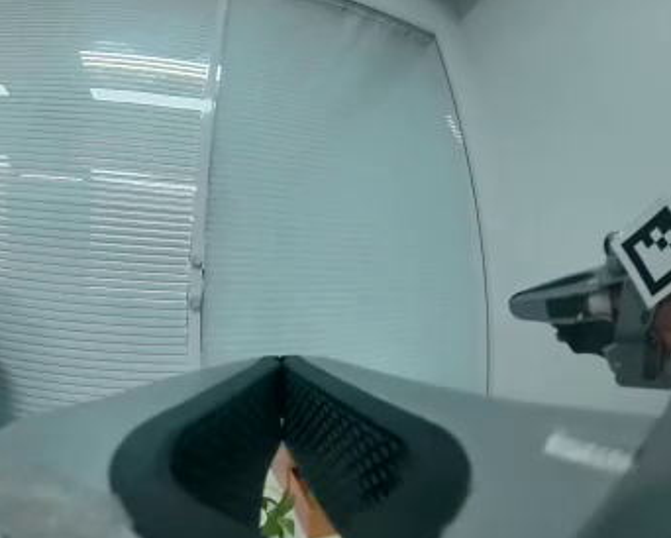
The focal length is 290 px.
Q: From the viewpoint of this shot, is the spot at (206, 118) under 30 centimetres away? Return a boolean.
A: false
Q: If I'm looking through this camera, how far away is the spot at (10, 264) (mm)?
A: Somewhere near 469 millimetres.
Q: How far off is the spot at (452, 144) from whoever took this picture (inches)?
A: Approximately 43.1 inches.
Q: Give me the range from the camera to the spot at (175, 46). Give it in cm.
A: Roughly 63.8 centimetres from the viewpoint.
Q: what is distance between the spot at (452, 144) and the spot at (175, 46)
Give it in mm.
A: Somewhere around 1063 millimetres.
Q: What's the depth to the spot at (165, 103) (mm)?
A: Around 637 millimetres.
